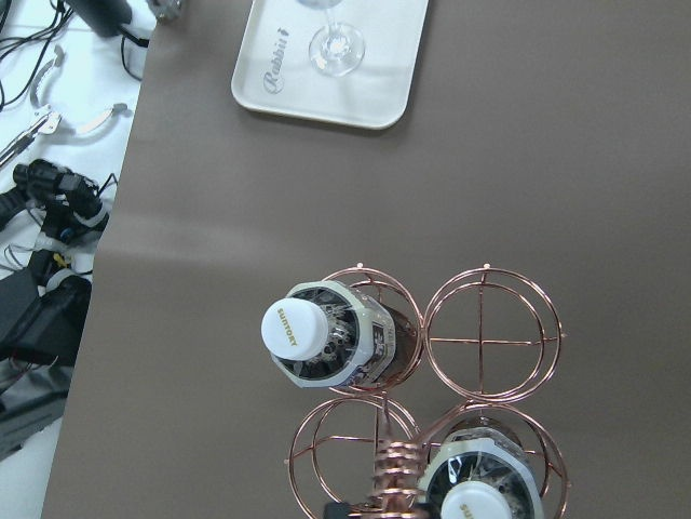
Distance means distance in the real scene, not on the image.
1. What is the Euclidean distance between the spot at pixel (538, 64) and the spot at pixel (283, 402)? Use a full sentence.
The segment joining the spot at pixel (538, 64) and the spot at pixel (283, 402) has a length of 49.3 centimetres.
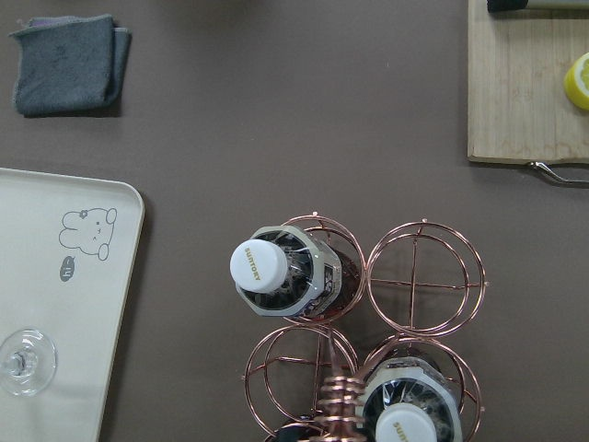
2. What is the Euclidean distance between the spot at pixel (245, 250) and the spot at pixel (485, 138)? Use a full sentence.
The segment joining the spot at pixel (245, 250) and the spot at pixel (485, 138) has a length of 31.4 centimetres.
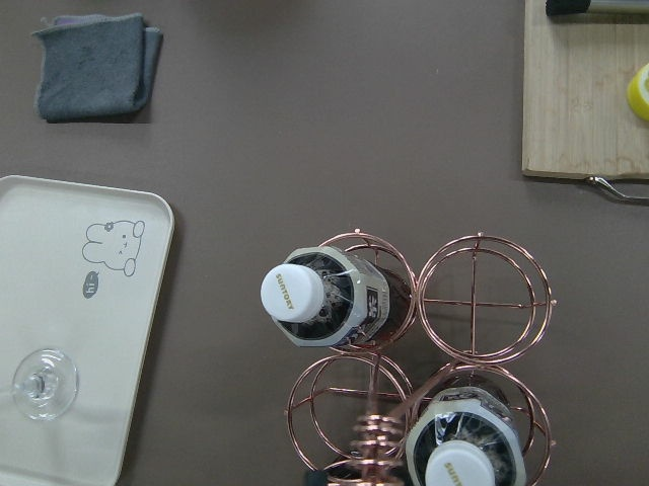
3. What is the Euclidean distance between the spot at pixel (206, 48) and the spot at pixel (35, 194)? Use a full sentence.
The segment joining the spot at pixel (206, 48) and the spot at pixel (35, 194) has a length of 24.9 centimetres.
